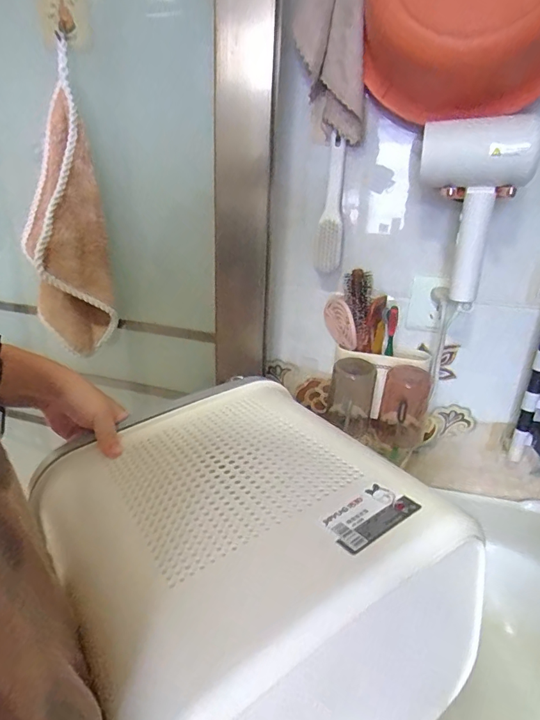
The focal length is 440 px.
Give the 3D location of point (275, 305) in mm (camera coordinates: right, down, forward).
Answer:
(9, -87, 704)

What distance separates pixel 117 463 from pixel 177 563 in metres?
0.164

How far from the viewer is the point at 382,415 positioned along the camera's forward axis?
658mm

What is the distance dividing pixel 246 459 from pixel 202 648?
7.69 inches

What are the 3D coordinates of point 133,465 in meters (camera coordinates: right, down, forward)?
(-0.145, 0.113, 0.463)

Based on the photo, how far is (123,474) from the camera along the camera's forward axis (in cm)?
45.0

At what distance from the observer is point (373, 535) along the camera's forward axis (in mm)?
340

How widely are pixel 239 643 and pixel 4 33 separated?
156.6 cm

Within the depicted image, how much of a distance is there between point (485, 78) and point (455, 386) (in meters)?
0.416

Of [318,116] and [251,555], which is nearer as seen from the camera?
[251,555]

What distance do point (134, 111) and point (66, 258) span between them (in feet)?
1.158

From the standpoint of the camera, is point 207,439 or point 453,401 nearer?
point 207,439

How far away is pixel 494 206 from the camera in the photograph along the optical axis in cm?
47.4

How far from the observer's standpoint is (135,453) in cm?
48.3

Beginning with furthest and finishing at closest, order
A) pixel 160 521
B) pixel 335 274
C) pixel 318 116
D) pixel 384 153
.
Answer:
pixel 384 153 > pixel 335 274 > pixel 318 116 > pixel 160 521

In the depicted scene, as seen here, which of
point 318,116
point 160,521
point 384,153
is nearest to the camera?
point 160,521

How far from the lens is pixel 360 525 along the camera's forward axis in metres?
0.350

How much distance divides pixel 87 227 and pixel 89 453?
0.303 metres

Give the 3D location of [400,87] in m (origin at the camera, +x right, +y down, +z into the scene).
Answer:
(0.132, -0.275, 0.439)

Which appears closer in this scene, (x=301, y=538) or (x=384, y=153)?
(x=301, y=538)

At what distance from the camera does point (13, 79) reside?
124.5cm

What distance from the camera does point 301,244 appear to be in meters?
0.629

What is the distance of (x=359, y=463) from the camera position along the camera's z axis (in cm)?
42.7
